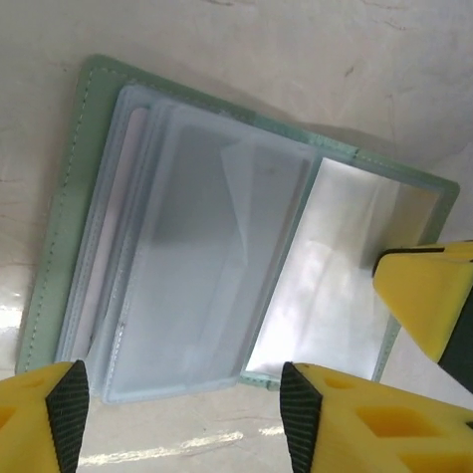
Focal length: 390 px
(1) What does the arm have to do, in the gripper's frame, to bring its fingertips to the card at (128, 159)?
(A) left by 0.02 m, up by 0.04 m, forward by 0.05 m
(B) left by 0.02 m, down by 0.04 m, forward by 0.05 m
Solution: A
